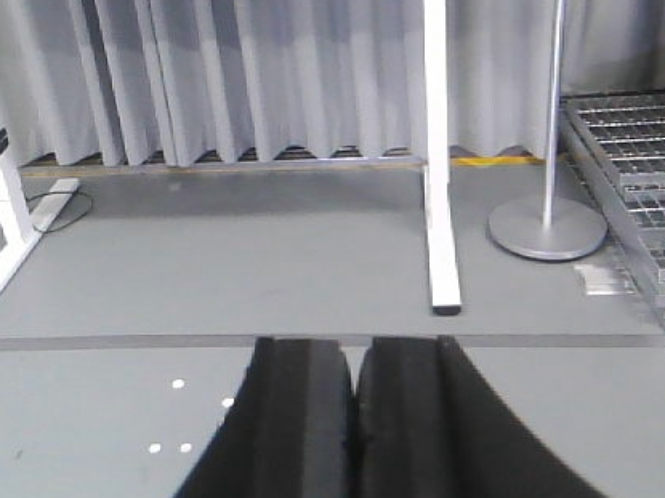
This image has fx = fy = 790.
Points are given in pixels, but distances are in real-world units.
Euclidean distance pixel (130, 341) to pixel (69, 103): 95cm.
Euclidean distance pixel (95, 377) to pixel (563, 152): 141cm.
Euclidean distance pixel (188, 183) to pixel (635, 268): 124cm.
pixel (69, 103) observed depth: 231cm.
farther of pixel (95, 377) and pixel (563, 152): Pixel (563, 152).
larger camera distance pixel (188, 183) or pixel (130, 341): Pixel (188, 183).
